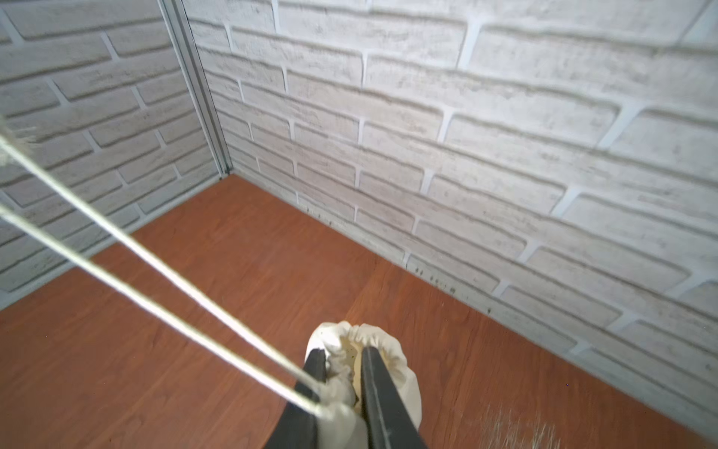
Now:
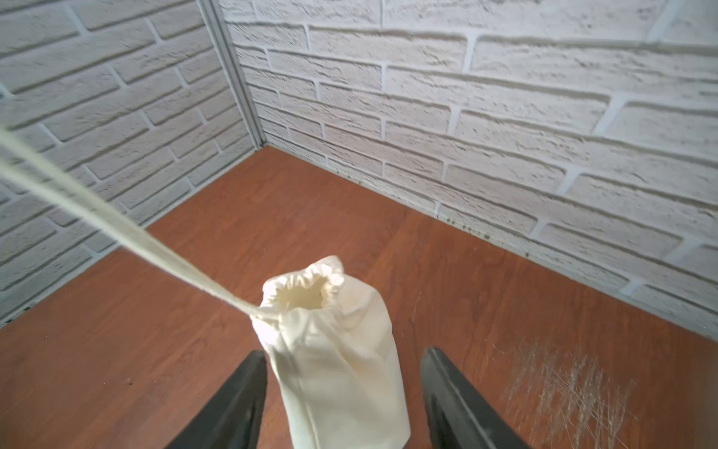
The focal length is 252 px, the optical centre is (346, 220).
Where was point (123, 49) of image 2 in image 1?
[69, 62]
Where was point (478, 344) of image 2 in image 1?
[446, 413]
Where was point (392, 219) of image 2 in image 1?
[363, 268]
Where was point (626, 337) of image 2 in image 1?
[577, 402]
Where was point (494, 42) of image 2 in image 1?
[468, 121]
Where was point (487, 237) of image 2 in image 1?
[453, 291]
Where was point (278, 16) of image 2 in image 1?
[255, 53]
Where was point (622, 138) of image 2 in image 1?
[575, 223]
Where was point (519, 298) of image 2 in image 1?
[484, 360]
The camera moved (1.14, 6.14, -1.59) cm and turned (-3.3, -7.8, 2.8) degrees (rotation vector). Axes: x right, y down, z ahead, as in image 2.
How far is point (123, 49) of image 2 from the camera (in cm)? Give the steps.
Match in image 1: (69, 62)
Lens distortion: small, but non-square pixels can throw off triangulation
Estimated depth ≈ 53.3 cm
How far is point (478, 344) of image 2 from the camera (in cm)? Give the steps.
Match in image 1: (446, 413)
Lens distortion: small, but non-square pixels can throw off triangulation
Estimated depth ≈ 36.8 cm
